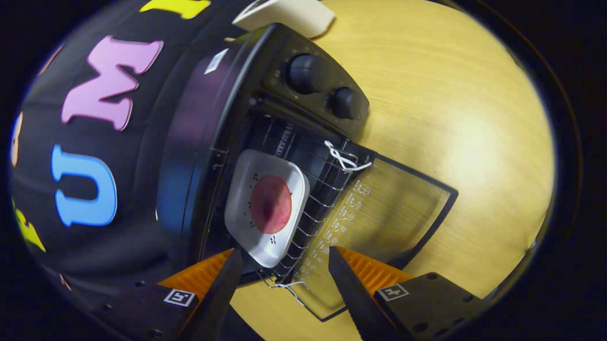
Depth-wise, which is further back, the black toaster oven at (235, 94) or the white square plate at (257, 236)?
the white square plate

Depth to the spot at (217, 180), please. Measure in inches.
4.4 in

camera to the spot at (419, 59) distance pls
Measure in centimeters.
20.0 cm

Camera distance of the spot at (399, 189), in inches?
8.5 in

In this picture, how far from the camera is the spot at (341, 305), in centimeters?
22.3 cm

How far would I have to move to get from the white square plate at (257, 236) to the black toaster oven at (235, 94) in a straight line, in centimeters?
20.7 cm

